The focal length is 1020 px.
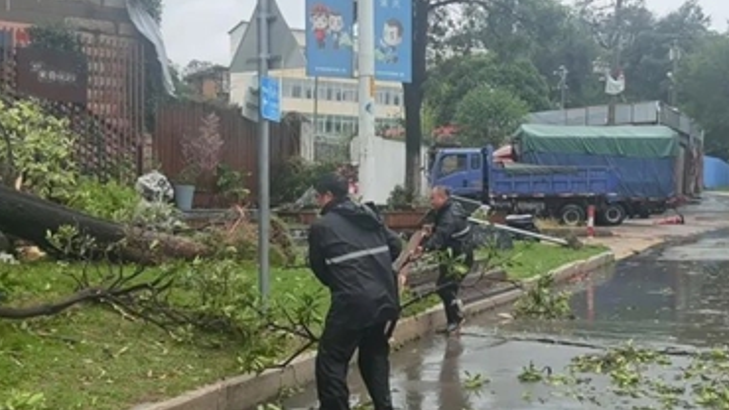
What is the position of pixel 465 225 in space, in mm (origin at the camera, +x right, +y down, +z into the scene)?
(984, 201, 9899)

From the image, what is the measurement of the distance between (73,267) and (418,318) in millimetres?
3268

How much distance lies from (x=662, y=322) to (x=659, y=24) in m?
67.2

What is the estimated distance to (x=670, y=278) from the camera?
15.1m

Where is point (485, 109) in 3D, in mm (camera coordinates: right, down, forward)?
(5235, -4120, 44233)

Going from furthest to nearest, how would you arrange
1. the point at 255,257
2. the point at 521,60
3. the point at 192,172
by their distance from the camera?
the point at 521,60
the point at 192,172
the point at 255,257

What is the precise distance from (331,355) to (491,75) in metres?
44.8

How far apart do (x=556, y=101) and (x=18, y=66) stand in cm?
5281

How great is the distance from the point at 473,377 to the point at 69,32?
497 inches

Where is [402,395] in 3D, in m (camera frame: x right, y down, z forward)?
(0.27, 1.36, 7.27)

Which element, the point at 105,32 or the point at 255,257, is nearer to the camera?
the point at 255,257

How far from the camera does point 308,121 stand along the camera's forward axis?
25.9 metres

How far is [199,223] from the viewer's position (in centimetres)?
1452

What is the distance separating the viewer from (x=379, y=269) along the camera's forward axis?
19.9 feet

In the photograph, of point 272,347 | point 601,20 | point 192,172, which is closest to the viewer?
point 272,347

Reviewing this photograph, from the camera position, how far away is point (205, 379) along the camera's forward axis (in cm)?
661

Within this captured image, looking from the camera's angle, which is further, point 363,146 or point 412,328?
point 363,146

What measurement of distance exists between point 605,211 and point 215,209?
13.8m

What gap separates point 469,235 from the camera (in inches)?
394

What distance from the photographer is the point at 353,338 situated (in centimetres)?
602

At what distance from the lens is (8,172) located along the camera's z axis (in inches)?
426

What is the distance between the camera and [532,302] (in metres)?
11.2

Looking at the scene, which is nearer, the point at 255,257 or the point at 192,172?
the point at 255,257
